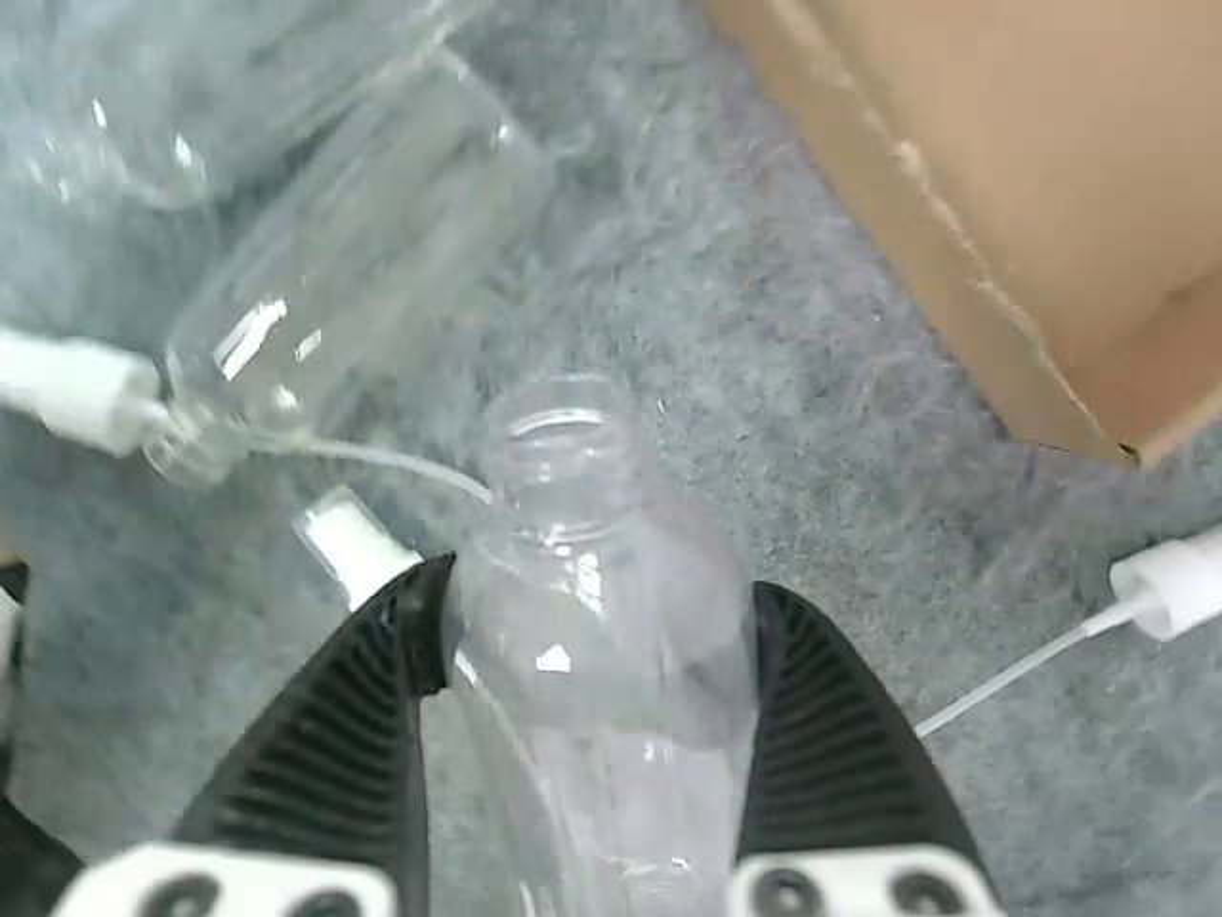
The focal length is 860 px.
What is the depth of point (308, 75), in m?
0.221
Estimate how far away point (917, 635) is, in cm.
25.0
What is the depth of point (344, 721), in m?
0.098
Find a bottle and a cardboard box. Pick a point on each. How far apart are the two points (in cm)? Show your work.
Bottle: pixel (554, 631), depth ≈ 11.8 cm
Cardboard box: pixel (1024, 151), depth ≈ 23.5 cm
Difference in the image plane ≈ 15.9 cm
Depth difference = 23.5 - 11.8 = 11.7 cm
Total distance = √(difference in the image plane² + depth difference²) = √(15.9² + 11.7²) = 19.7 cm
